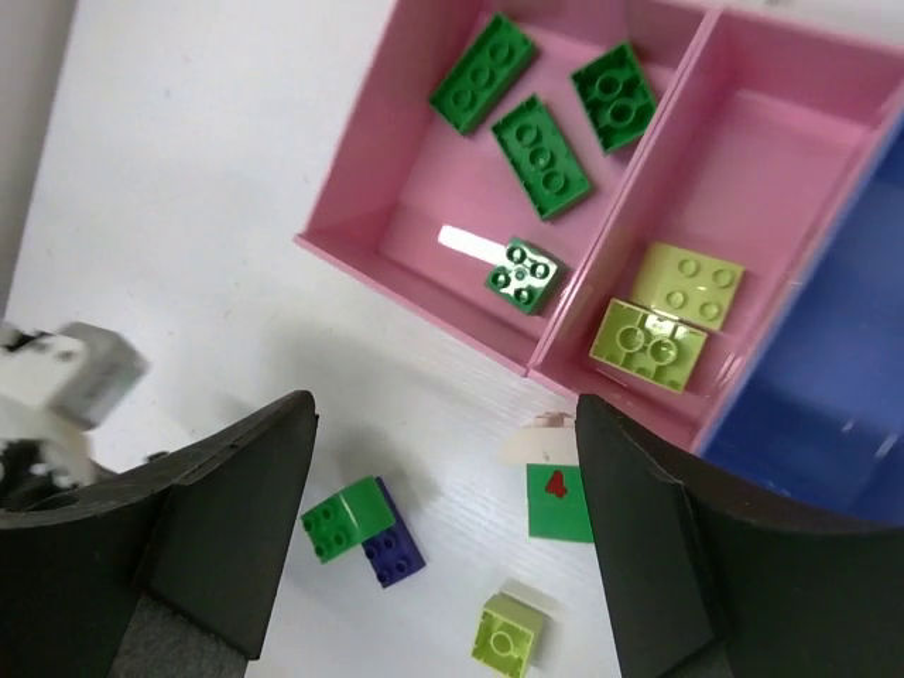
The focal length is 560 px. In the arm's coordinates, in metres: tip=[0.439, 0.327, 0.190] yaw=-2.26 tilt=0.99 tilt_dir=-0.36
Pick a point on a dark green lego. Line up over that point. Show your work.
Dark green lego: at (616, 95)
Where the gripper would land: (553, 389)
Offset right in the picture ≈ 0.019 m
Offset up in the picture ≈ 0.144 m
Picture right, in the arm's axes = (cos(yaw), sin(yaw)) = (cos(-2.26), sin(-2.26)) = (-0.636, -0.772)
Picture up, in the arm's axes = (-sin(yaw), cos(yaw)) = (0.772, -0.636)
Move = offset right × picture right + offset up × picture up = 0.019 × (-0.636, -0.772) + 0.144 × (0.772, -0.636) = (0.099, -0.106) m
Target = tip + move = (0.439, 0.327) + (0.099, -0.106) = (0.538, 0.221) m
Distance to move = √(0.099² + (-0.106)²) = 0.145 m
Already lined up (within 0.02 m)? 0.145 ≥ 0.02, so no
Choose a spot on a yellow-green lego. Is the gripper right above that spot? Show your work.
Yellow-green lego: at (688, 286)
Where the gripper would land: (553, 389)
Offset right in the picture ≈ 0.050 m
Offset up in the picture ≈ 0.048 m
Picture right, in the arm's axes = (cos(yaw), sin(yaw)) = (cos(-2.26), sin(-2.26)) = (-0.636, -0.772)
Picture up, in the arm's axes = (-sin(yaw), cos(yaw)) = (0.772, -0.636)
Move = offset right × picture right + offset up × picture up = 0.050 × (-0.636, -0.772) + 0.048 × (0.772, -0.636) = (0.005, -0.069) m
Target = tip + move = (0.439, 0.327) + (0.005, -0.069) = (0.444, 0.258) m
Distance to move = √(0.005² + (-0.069)²) = 0.069 m
Lined up (within 0.02 m)? 0.069 ≥ 0.02, so no
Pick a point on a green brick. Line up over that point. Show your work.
Green brick: at (500, 52)
Where the gripper would land: (553, 389)
Offset right in the picture ≈ -0.048 m
Offset up in the picture ≈ 0.187 m
Picture right, in the arm's axes = (cos(yaw), sin(yaw)) = (cos(-2.26), sin(-2.26)) = (-0.636, -0.772)
Picture up, in the arm's axes = (-sin(yaw), cos(yaw)) = (0.772, -0.636)
Move = offset right × picture right + offset up × picture up = -0.048 × (-0.636, -0.772) + 0.187 × (0.772, -0.636) = (0.175, -0.082) m
Target = tip + move = (0.439, 0.327) + (0.175, -0.082) = (0.614, 0.245) m
Distance to move = √(0.175² + (-0.082)²) = 0.193 m
Already lined up (within 0.02 m)? 0.193 ≥ 0.02, so no
